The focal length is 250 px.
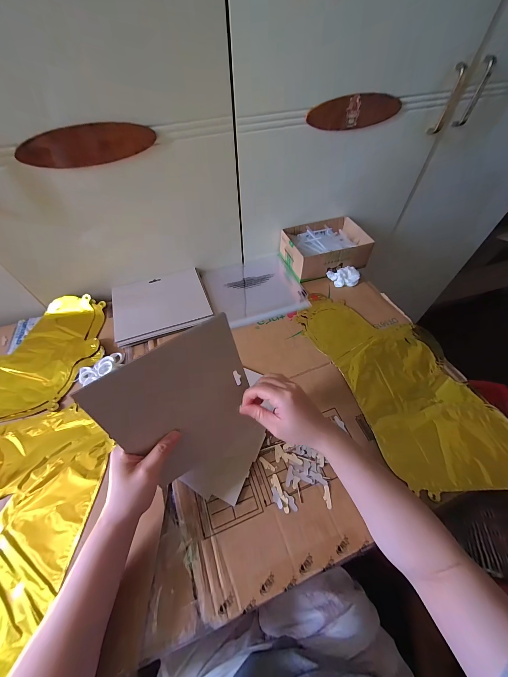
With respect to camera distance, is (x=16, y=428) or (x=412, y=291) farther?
(x=412, y=291)

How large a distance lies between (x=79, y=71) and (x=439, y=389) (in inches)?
34.33

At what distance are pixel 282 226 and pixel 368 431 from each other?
1.808 ft

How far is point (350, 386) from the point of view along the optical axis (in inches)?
17.23

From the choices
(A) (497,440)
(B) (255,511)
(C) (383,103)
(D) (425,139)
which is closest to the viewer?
(B) (255,511)

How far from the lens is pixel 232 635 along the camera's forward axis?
402mm

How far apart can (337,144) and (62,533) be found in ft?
2.872

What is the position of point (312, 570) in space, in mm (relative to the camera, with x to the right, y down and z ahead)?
(73, 289, 313)

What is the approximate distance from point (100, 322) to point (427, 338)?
0.685 metres

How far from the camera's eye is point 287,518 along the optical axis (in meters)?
0.339

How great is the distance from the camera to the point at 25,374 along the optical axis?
45.5cm

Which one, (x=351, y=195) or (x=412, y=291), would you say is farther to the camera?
(x=412, y=291)

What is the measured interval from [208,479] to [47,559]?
21.7 centimetres

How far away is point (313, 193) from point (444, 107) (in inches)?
11.32

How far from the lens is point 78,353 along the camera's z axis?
0.478 m

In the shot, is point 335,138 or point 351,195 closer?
point 335,138

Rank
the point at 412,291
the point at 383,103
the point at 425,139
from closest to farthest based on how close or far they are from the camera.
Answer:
the point at 383,103 < the point at 425,139 < the point at 412,291

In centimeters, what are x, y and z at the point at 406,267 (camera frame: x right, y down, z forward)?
(77.8, -36.0, 128.1)

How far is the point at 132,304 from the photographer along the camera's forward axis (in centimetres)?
59.0

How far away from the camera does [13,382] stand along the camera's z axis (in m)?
0.452

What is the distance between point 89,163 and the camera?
1.332 feet

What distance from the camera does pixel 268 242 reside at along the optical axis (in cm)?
70.4

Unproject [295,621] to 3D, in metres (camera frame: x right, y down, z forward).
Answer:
(0.063, 0.427, 0.380)
